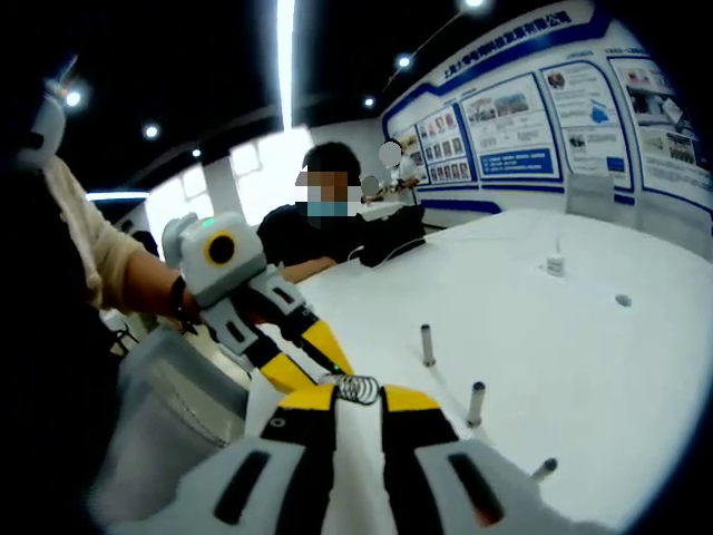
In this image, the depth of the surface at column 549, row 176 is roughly 149 cm.
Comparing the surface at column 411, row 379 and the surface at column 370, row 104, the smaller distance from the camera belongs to the surface at column 411, row 379.
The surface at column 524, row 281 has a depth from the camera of 37 cm.
